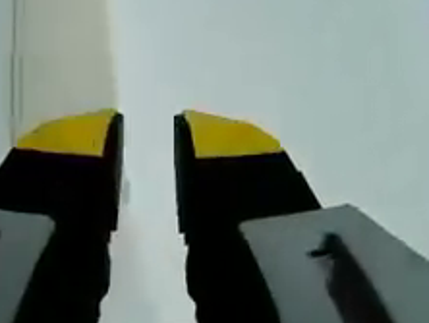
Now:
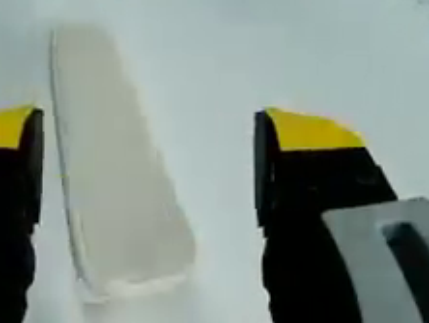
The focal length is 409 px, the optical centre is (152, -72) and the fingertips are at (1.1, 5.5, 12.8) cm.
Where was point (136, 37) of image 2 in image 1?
out of view
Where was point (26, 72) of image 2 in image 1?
out of view
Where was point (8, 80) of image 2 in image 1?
out of view
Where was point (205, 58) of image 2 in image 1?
out of view
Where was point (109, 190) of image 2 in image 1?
[57, 92]
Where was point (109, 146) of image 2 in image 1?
[66, 40]
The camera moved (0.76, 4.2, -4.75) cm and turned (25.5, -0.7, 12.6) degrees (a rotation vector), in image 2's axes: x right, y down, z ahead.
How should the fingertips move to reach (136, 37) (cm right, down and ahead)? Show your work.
Match in image 1: out of view, so can't triangulate
Estimated depth ≈ 38.5 cm
Right of the camera ≈ -1.5 cm
Down from the camera ≈ 10.5 cm
Offset = (right, down, depth) - fingertips = (-1.5, 10.5, 38.5) - (1.1, 5.5, 12.8) = (-2.6, 5.0, 25.7) cm
Is that point where the fingertips would close? no
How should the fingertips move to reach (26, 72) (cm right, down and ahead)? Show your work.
Match in image 1: out of view, so can't triangulate
Estimated depth ≈ 32.2 cm
Right of the camera ≈ -10.8 cm
Down from the camera ≈ 12.3 cm
Offset = (right, down, depth) - fingertips = (-10.8, 12.3, 32.2) - (1.1, 5.5, 12.8) = (-11.9, 6.8, 19.4) cm
Is that point where the fingertips would close? no
